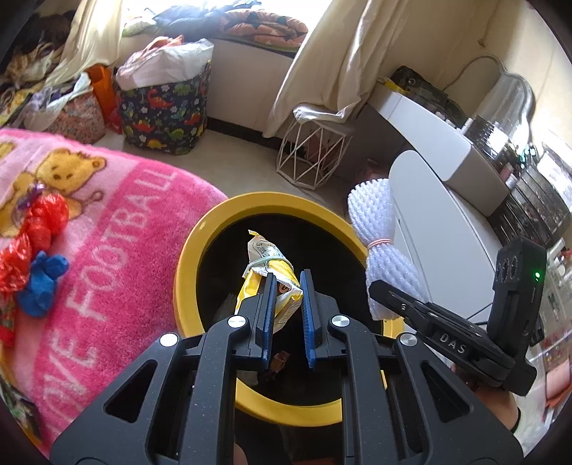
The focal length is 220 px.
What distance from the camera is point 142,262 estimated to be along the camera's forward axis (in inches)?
7.77

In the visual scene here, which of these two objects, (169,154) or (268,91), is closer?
(169,154)

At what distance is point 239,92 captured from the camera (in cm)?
115.5

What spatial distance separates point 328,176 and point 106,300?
4.293ft

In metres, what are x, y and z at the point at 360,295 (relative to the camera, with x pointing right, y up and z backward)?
(0.108, -0.100, -0.298)

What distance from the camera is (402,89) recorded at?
0.865 meters

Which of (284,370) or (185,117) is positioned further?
(185,117)

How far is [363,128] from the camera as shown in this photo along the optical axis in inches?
46.81

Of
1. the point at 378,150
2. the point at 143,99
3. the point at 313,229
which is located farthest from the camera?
the point at 378,150

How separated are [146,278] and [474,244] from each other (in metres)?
0.566

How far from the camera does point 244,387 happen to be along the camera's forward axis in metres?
0.126

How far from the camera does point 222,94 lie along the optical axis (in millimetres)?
1159

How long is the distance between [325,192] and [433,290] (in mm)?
983

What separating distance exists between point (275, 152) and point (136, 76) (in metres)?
0.999

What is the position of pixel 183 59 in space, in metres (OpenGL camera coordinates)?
(-0.463, 0.757, -0.696)

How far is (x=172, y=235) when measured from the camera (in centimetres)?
23.6

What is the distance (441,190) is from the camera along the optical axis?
0.474 metres

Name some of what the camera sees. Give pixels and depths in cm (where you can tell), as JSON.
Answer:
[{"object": "pink bear blanket", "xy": [118, 229], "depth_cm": 20.4}, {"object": "dinosaur-print basket", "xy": [164, 111], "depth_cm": 83.1}, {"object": "white wire stool", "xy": [315, 157]}]
